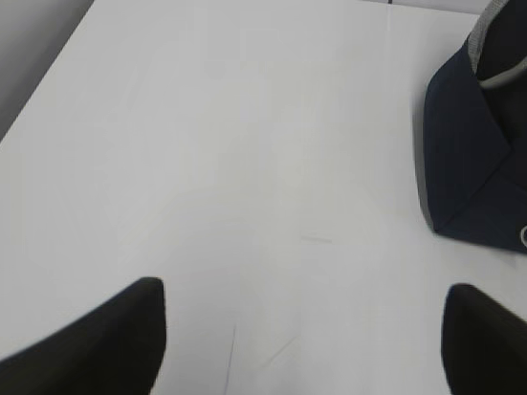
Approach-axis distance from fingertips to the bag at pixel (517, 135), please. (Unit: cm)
22.7 centimeters

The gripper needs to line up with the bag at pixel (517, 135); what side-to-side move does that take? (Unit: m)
0.147 meters right

